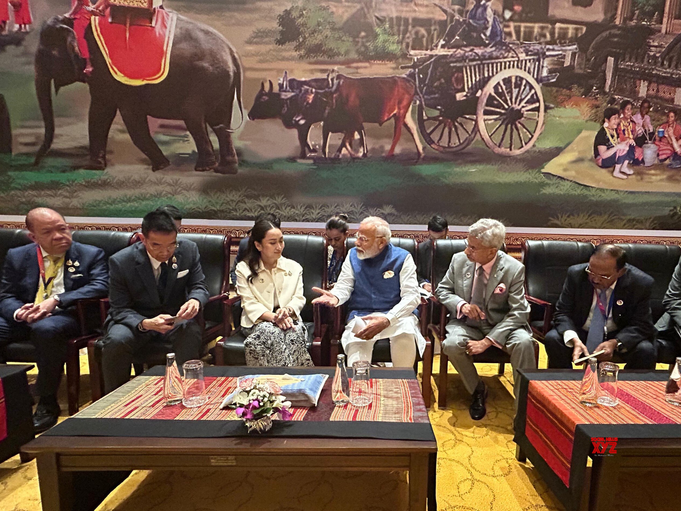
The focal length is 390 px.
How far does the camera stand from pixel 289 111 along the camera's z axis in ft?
13.7

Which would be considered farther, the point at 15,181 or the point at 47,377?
the point at 15,181

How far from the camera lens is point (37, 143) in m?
4.25

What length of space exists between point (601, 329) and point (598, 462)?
1328mm

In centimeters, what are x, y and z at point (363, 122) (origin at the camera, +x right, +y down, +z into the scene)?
(24, -141, 419)

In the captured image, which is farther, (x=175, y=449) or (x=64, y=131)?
(x=64, y=131)

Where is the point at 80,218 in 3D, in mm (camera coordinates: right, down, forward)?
(-2877, -413, 4363)

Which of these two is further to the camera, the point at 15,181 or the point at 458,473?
the point at 15,181

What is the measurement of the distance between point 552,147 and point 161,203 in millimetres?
4248

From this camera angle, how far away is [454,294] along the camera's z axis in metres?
2.76

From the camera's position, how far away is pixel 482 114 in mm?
4158

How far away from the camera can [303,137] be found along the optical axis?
4.22m

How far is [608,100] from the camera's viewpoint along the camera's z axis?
4067mm

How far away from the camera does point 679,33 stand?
4008 mm

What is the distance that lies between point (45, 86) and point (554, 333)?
5.29 metres

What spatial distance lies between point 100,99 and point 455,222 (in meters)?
4.01

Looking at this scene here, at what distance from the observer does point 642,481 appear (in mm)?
1872

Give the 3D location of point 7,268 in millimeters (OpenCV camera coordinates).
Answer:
(-2245, 87, 2657)

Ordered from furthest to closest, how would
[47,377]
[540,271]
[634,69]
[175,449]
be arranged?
[634,69]
[540,271]
[47,377]
[175,449]

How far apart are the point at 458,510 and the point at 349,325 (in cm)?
121

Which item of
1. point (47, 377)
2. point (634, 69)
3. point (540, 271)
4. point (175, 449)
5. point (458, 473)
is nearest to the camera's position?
point (175, 449)

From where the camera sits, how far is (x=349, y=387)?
5.86ft

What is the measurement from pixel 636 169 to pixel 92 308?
5.22 meters
